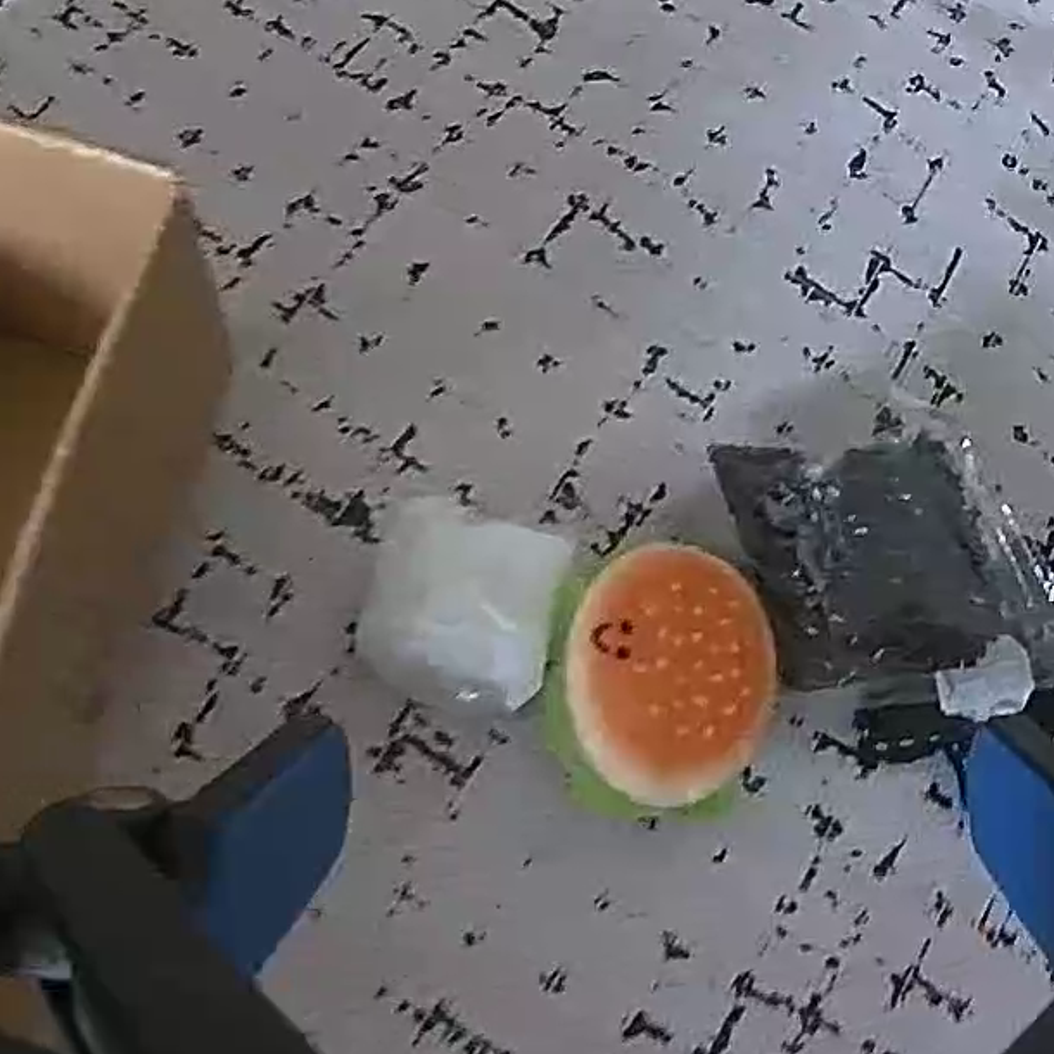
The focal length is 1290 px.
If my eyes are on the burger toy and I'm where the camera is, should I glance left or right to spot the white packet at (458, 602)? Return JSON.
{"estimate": "left"}

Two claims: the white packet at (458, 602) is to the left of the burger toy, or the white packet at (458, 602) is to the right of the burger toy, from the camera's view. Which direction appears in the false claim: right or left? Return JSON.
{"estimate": "right"}

